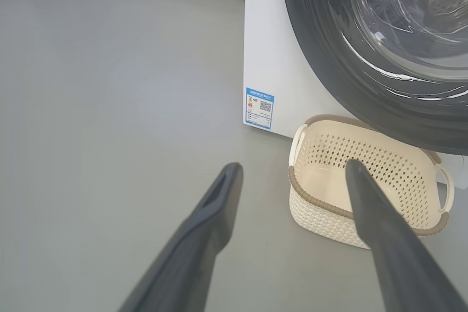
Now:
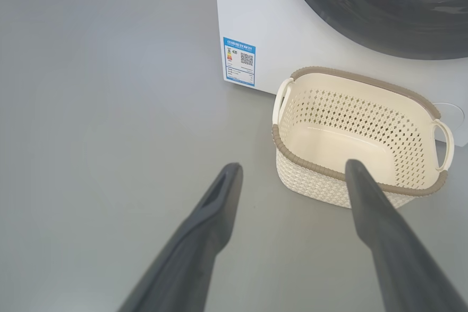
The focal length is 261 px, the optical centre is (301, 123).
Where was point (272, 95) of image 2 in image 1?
[289, 139]
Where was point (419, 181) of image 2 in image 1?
[423, 222]
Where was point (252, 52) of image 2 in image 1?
[271, 100]
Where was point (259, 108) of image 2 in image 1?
[275, 150]
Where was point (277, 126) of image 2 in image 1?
[292, 168]
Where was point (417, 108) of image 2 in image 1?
[420, 153]
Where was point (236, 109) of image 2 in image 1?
[253, 149]
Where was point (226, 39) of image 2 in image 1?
[248, 89]
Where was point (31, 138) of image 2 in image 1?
[71, 172]
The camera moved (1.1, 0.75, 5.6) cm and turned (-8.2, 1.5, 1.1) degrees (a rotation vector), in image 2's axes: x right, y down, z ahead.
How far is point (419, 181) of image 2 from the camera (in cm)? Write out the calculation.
Same point in image 1: (423, 222)
Lens distortion: small
Corrected for the turn = (423, 222) rotated by (8.2, -1.5, -1.1) degrees = (411, 178)
Parallax in x = 411 - 419 = -8 px, too small to triangulate
Depth ≈ 44.1 cm
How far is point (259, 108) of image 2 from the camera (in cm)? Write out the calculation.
Same point in image 1: (275, 150)
Lens distortion: small
Corrected for the turn = (275, 150) rotated by (8.2, -1.5, -1.1) degrees = (268, 113)
Parallax in x = 268 - 259 = 9 px, too small to triangulate
Depth ≈ 56.6 cm
